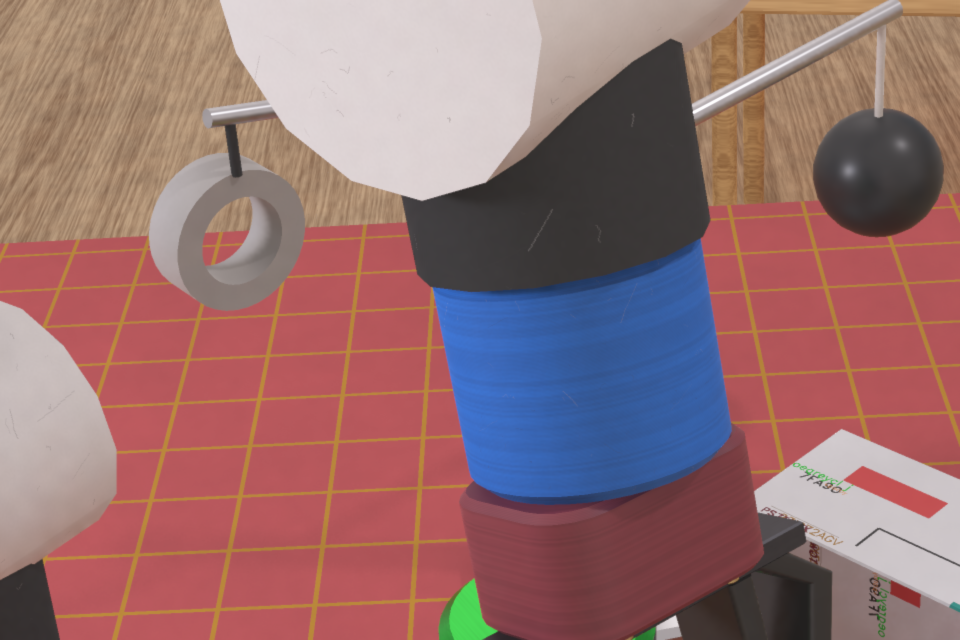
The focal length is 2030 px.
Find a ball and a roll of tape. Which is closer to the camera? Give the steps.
Ball: pixel (878, 172), depth ≈ 86.5 cm
Roll of tape: pixel (193, 216), depth ≈ 67.6 cm
Depths: 67.6 < 86.5
Closer: roll of tape
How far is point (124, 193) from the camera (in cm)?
289.3
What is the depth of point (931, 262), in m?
1.102
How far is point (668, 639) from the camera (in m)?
0.825
